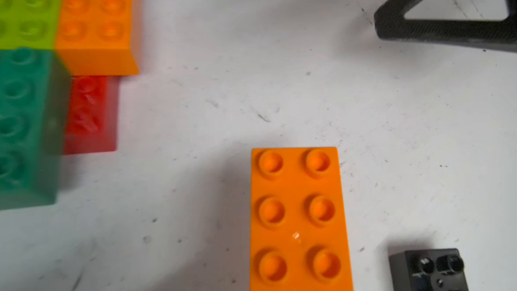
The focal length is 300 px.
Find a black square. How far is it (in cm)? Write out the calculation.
Pixel: (433, 285)
Endpoints: (393, 288), (466, 281)
Size in pixels = sqrt((466 - 393)^2 + (288 - 281)^2) = 73 px
Real size ≈ 3.7 cm
Depth = focal length * real size / size in pixels = 300 * 3.7 / 73 = 15.2 cm
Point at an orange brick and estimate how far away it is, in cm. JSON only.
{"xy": [300, 254], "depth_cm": 9.2}
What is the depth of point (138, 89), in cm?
17.9
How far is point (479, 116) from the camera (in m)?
0.225
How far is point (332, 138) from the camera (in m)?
0.192
